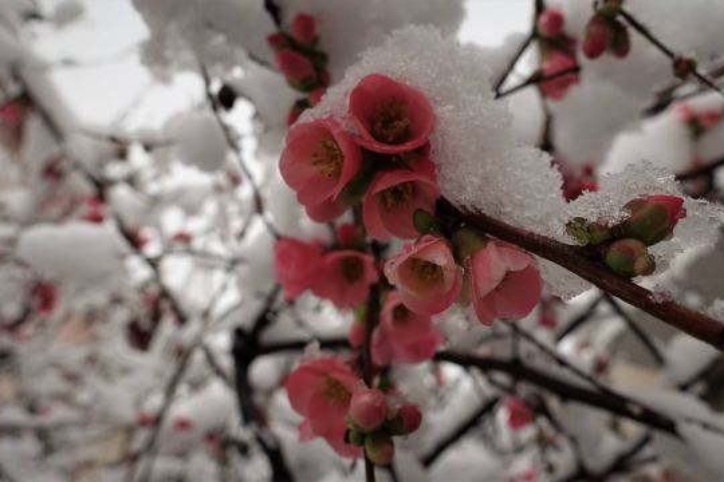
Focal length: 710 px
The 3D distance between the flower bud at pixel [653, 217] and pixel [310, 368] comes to 160 mm.
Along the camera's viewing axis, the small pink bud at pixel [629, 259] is 209 mm out.
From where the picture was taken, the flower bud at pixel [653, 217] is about 210 mm away.
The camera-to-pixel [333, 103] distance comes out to 245 mm.
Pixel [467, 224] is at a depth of 236 mm.
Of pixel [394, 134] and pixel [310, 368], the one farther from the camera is pixel [310, 368].
